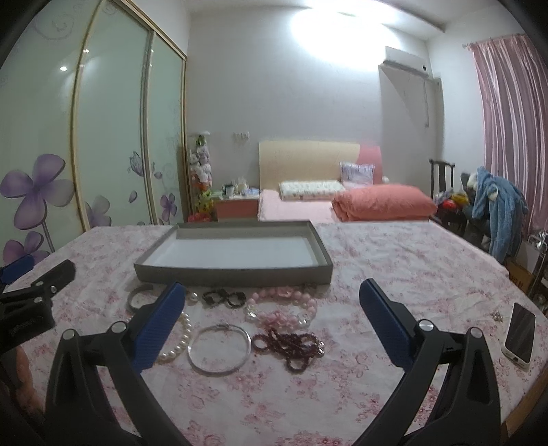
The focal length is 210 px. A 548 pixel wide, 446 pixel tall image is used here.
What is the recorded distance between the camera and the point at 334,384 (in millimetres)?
149

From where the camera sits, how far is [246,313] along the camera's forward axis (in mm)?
254

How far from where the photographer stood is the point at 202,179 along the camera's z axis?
2.184 metres

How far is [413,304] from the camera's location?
0.236m

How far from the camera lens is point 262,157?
89.19 inches

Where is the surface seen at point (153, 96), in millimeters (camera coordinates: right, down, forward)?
(-1062, -1135, 1401)

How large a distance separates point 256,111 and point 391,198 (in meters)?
1.745

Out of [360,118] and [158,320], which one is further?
[360,118]

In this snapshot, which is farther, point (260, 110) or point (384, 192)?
point (260, 110)

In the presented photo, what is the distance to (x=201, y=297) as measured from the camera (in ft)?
0.926

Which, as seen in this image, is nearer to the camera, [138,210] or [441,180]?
[138,210]

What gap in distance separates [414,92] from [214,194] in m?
3.060

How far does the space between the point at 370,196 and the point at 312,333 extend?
49.46 inches

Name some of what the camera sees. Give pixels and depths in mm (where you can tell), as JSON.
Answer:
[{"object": "grey tray", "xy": [322, 264]}, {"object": "table", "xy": [394, 261], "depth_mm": 355}, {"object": "dark red bead strand", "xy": [295, 345]}]

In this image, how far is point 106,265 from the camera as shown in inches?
13.60

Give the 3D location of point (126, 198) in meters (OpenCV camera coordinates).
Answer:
(-1.058, -0.183, 1.248)

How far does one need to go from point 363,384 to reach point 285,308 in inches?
5.69

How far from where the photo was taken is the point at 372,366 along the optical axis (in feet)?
0.529
